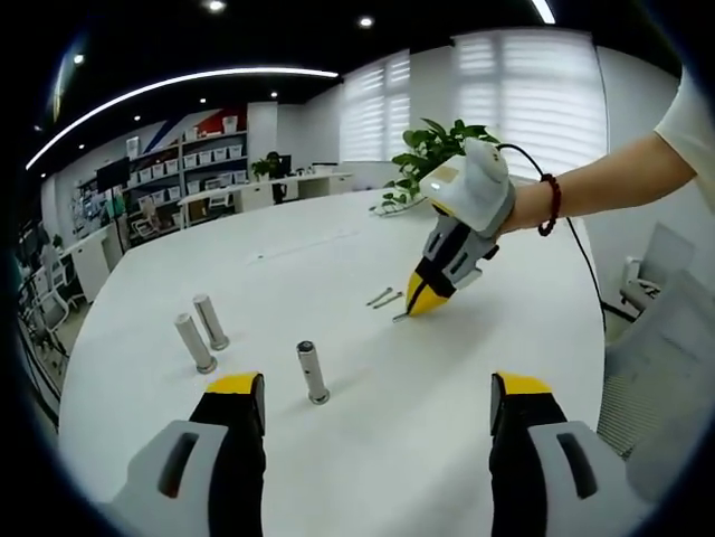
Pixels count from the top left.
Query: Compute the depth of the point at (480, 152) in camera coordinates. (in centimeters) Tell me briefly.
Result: The camera depth at the point at (480, 152) is 15.1 centimeters.
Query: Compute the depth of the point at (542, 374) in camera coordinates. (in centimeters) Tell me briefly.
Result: The camera depth at the point at (542, 374) is 18.5 centimeters.
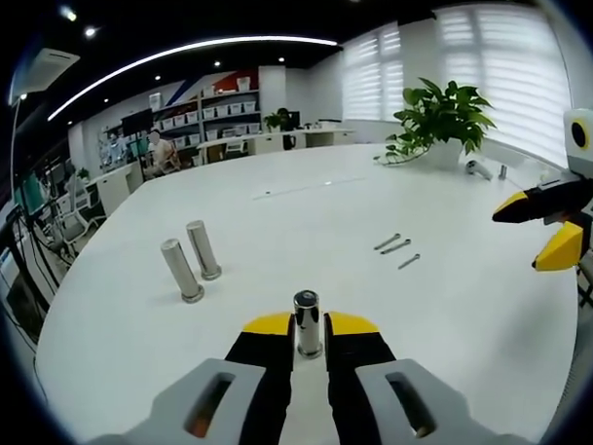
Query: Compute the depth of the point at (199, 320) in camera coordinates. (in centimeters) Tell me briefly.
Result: The camera depth at the point at (199, 320) is 15.9 centimeters.
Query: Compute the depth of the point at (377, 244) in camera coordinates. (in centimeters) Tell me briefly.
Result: The camera depth at the point at (377, 244) is 24.6 centimeters.
